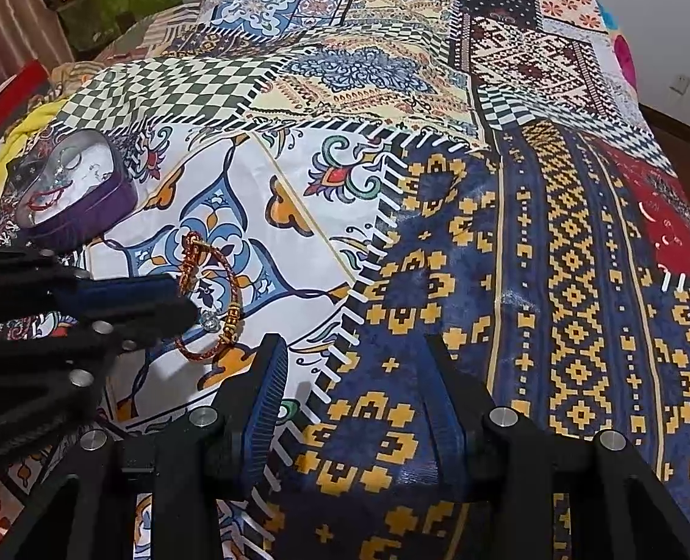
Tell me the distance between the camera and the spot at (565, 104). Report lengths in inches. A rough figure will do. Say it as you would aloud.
fourteen inches
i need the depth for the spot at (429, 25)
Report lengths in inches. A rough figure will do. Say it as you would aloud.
eighteen inches
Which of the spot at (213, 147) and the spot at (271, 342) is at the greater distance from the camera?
the spot at (213, 147)
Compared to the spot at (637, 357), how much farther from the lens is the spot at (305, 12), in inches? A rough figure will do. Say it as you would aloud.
fifteen inches
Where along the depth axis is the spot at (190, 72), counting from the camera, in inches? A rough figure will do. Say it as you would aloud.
eleven inches
